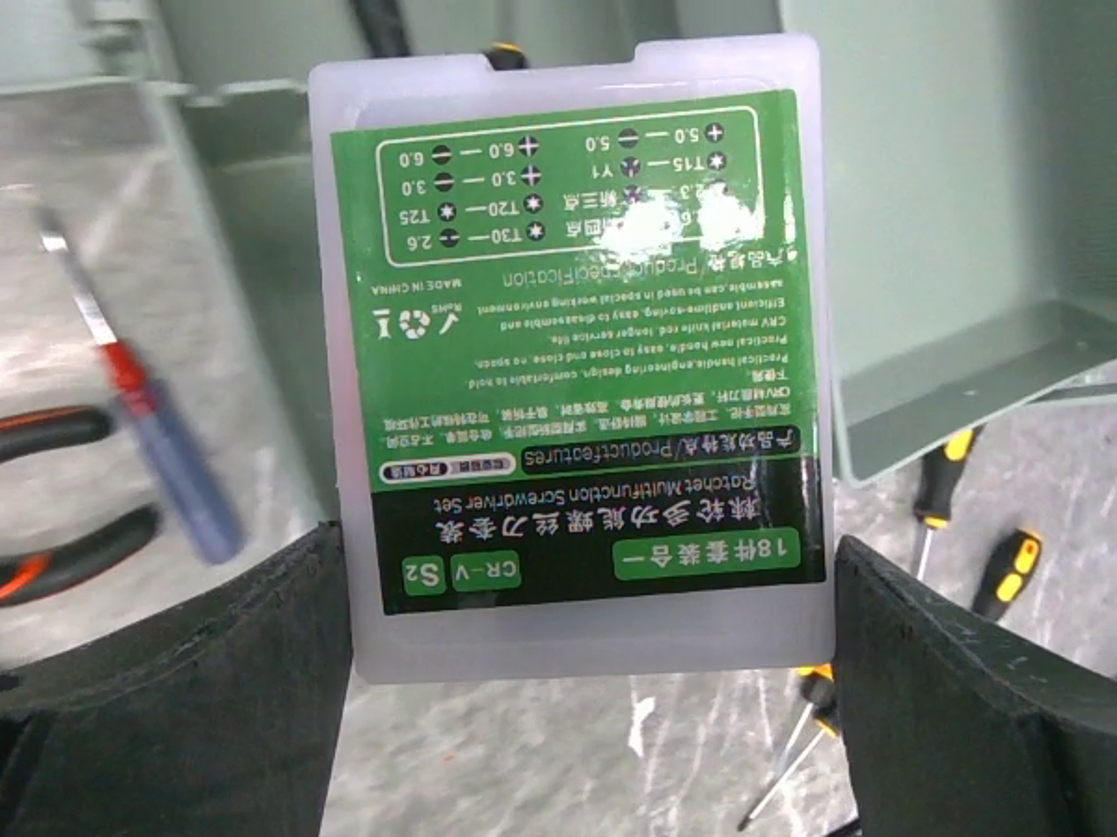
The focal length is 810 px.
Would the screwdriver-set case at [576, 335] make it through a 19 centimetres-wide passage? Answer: yes
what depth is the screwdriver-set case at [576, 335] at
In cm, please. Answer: approx. 12.6 centimetres
